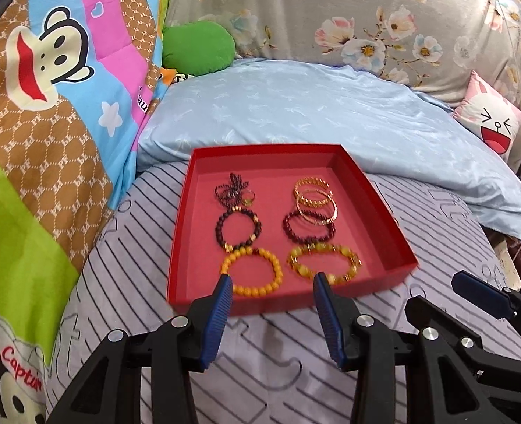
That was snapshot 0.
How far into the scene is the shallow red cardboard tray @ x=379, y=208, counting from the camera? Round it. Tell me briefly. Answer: About 26 centimeters from the camera.
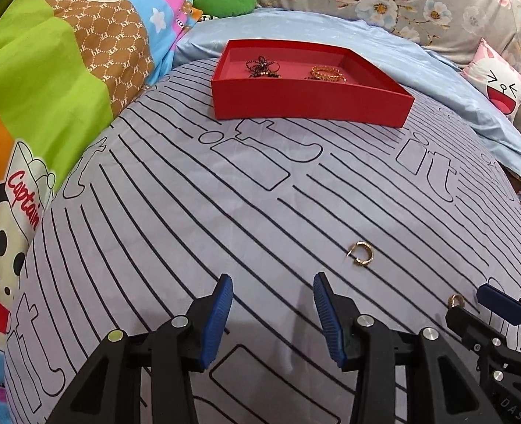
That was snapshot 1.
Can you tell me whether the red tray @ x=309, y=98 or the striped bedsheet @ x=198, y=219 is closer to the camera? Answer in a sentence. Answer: That would be the striped bedsheet.
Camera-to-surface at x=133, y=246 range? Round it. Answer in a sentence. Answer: It's about 15 centimeters away.
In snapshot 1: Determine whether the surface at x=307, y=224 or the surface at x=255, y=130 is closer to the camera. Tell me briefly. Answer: Looks like the surface at x=307, y=224.
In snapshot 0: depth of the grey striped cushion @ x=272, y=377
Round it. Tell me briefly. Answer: Estimated at 16 centimeters.
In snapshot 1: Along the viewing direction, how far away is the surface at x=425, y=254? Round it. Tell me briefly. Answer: Looks like 14 centimeters.
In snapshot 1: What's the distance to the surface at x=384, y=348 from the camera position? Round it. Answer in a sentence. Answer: It's about 6 centimeters away.
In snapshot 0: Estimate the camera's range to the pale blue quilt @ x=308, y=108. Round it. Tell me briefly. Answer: Depth: 49 centimeters.
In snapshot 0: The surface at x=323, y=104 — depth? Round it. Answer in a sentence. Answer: The depth is 53 centimeters.
